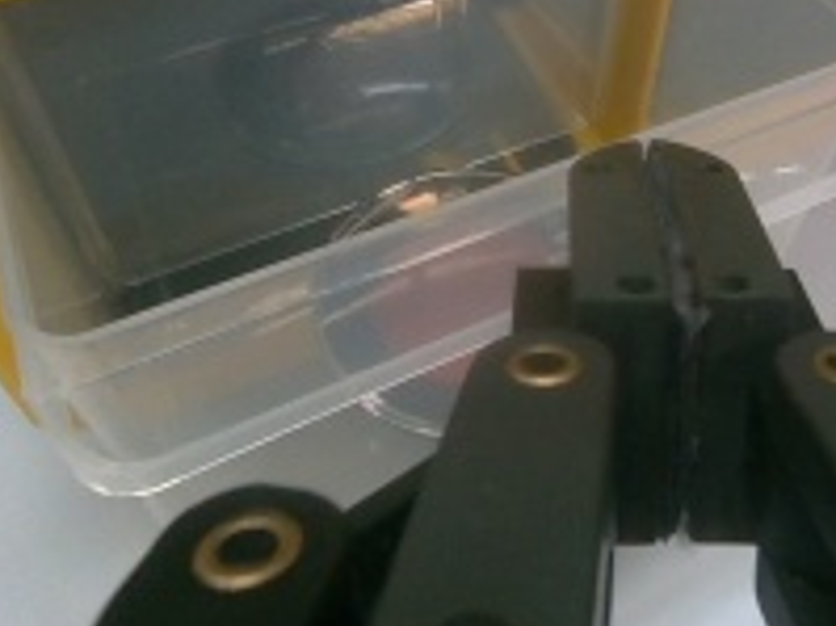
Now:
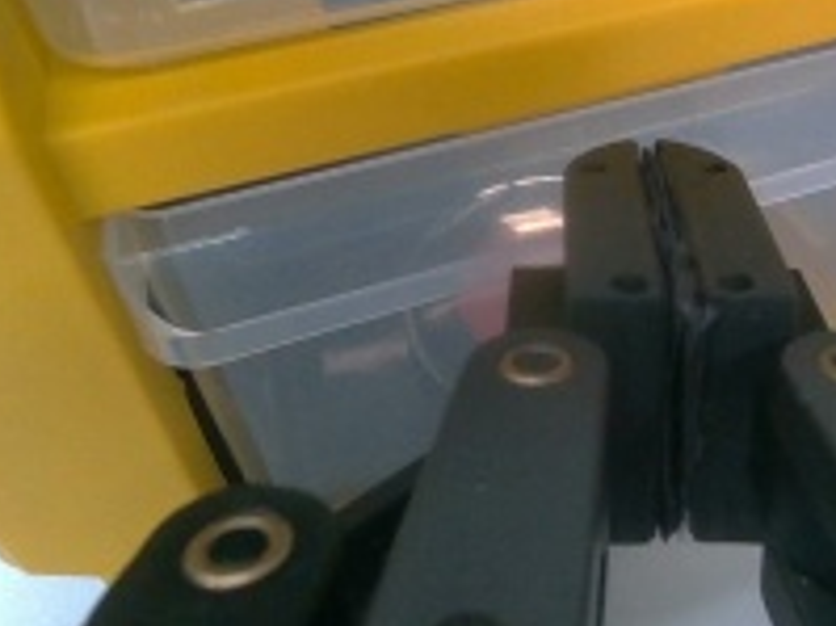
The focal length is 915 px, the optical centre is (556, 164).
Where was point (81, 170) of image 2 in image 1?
out of view
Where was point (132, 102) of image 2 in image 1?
out of view
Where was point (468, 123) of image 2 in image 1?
out of view
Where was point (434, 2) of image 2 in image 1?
out of view
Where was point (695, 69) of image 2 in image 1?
out of view
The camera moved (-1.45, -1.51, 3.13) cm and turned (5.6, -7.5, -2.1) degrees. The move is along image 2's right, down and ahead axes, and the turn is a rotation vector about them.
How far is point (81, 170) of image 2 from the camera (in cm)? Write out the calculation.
Match in image 1: out of view, so can't triangulate
Depth by eye ~ 8.5 cm
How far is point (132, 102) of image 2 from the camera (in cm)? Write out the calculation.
Match in image 1: out of view, so can't triangulate
Depth by eye ~ 8.7 cm
